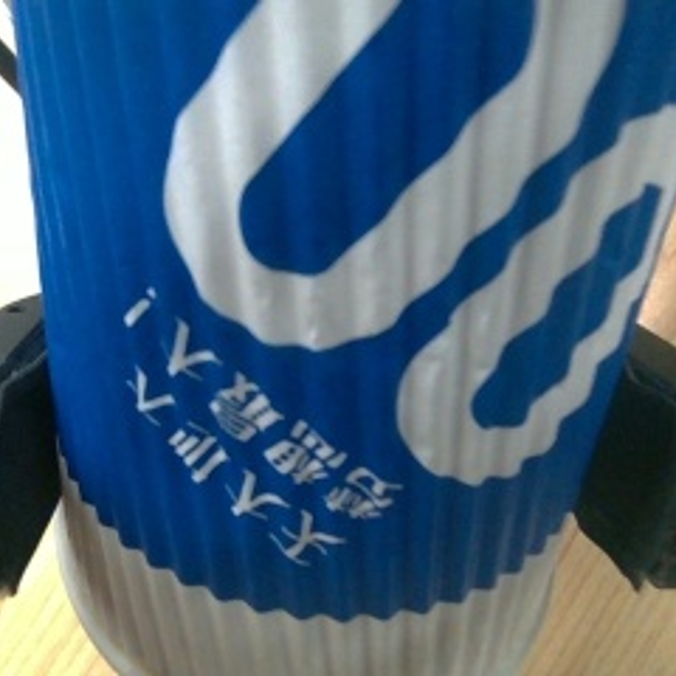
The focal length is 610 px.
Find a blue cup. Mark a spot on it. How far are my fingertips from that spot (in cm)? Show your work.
Where the fingertips would meet: pixel (291, 311), depth ≈ 10.8 cm
Blue cup: pixel (345, 308), depth ≈ 5.5 cm
Forward = object depth - fingertip depth = 5.5 - 10.8 = -5.3 cm
Right of the fingertips ≈ 0.2 cm
Down from the fingertips ≈ 0.2 cm
Total distance = sqrt(forward^2 + right^2 + down^2) = sqrt((-5.3)^2 + 0.2^2 + 0.2^2) = 5.3 cm
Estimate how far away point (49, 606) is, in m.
0.181
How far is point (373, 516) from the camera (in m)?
0.064
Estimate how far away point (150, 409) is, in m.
0.063
